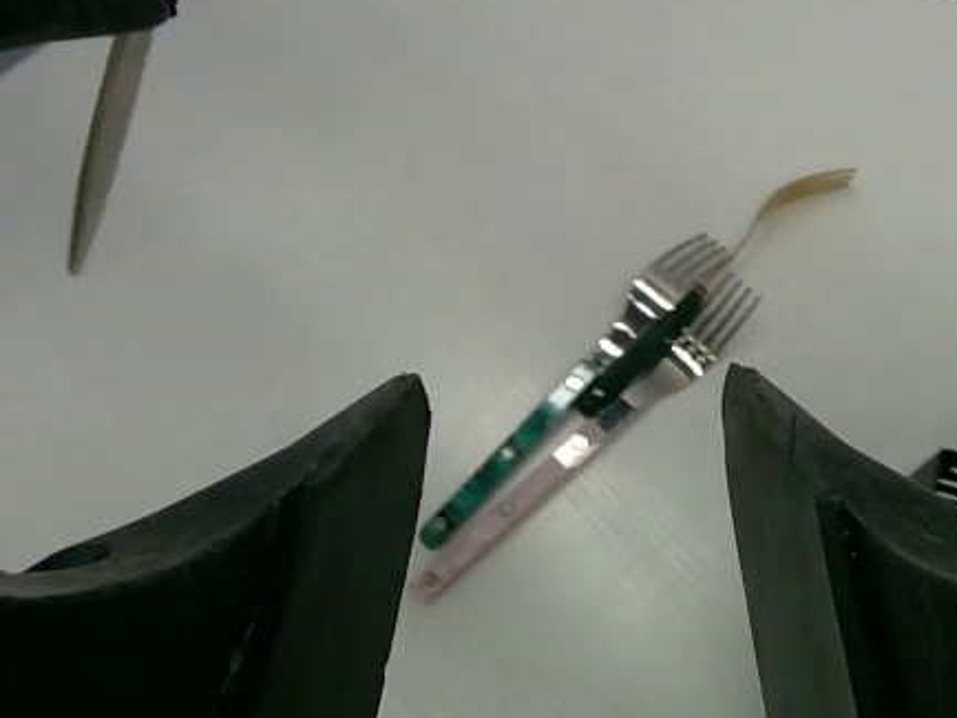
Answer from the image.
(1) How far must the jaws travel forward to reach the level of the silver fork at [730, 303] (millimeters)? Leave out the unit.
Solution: 194
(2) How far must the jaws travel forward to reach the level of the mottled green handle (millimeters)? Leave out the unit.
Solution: 141
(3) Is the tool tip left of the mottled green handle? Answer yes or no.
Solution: No
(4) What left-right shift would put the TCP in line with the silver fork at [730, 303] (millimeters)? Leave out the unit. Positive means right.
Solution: 70
